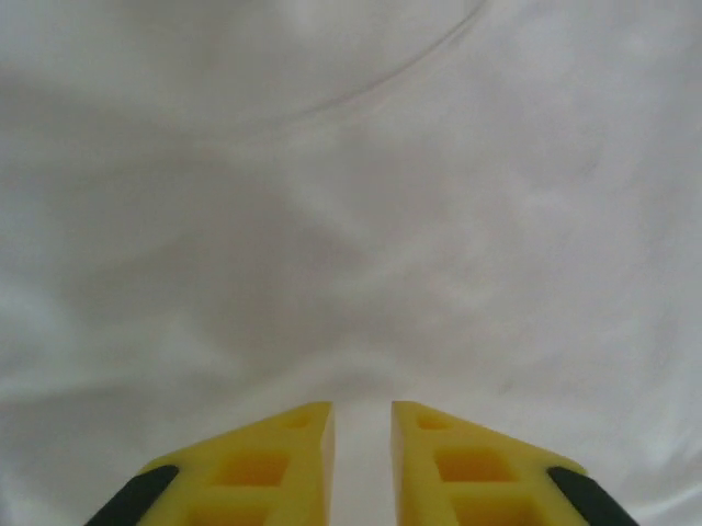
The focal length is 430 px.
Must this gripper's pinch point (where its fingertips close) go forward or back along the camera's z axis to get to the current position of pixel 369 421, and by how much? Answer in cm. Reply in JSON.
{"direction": "forward", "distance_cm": 2.5}

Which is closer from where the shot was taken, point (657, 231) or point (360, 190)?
point (360, 190)

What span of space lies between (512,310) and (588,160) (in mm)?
46

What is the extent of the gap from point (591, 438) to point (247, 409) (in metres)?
0.110

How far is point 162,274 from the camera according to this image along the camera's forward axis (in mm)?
99

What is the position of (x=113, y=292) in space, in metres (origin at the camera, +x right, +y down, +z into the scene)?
(-0.055, 0.006, 0.097)

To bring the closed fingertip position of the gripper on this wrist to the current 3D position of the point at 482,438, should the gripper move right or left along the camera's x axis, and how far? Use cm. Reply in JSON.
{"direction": "right", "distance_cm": 2.0}

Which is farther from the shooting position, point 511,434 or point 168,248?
point 511,434

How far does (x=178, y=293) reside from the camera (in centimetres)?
10.0

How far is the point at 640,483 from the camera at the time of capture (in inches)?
5.77

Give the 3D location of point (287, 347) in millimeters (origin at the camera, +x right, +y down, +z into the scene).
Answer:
(-17, 21, 109)

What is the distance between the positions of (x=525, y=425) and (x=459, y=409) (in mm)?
24

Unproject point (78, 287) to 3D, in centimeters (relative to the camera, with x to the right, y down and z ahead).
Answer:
(-6.2, 0.5, 9.5)

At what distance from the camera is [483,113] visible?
0.357 ft

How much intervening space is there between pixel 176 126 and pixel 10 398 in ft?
0.236

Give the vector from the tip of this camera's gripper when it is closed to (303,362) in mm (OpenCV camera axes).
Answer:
(-15, -10, 18)

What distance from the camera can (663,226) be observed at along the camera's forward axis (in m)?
0.128

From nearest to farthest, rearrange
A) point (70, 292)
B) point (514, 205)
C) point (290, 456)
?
point (290, 456) < point (70, 292) < point (514, 205)

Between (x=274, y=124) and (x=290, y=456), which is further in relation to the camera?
(x=274, y=124)

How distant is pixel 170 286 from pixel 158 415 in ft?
0.108

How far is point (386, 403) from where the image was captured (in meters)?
0.118

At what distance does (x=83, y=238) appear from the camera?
0.306 ft

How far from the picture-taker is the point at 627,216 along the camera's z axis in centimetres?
12.5

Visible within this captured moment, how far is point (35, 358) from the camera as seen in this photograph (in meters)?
0.096

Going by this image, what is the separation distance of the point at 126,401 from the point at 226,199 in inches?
2.13

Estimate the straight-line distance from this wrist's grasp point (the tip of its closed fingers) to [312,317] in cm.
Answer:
2.9

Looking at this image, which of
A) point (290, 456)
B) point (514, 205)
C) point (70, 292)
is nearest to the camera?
point (290, 456)
